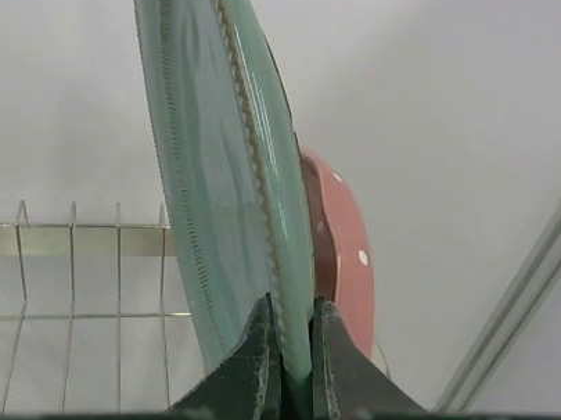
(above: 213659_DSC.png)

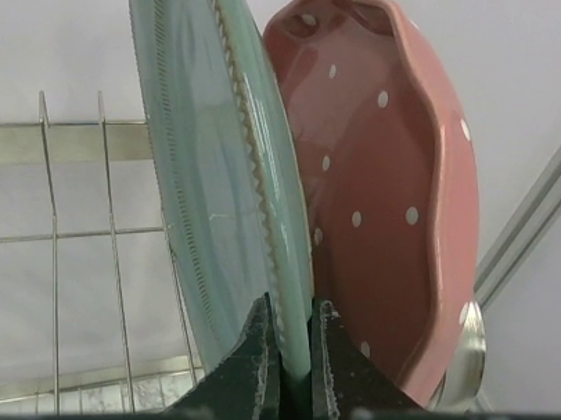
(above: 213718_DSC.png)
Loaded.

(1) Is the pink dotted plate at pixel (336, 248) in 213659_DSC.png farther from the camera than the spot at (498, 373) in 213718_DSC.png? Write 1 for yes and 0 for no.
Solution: 0
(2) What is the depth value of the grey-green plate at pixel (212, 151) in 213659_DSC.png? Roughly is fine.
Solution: ~19 centimetres
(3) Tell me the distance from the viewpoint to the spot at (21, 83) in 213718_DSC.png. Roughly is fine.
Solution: ~33 centimetres
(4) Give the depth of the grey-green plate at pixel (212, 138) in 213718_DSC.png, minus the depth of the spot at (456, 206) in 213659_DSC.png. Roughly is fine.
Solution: -32 centimetres
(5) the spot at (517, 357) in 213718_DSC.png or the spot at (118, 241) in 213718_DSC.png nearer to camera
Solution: the spot at (118, 241) in 213718_DSC.png
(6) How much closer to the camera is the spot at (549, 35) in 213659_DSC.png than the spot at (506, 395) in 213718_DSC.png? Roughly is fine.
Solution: 24 centimetres
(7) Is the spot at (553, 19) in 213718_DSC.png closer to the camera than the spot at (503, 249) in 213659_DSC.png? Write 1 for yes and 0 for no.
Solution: 1
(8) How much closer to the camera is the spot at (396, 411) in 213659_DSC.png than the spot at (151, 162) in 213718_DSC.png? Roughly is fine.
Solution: 33 centimetres
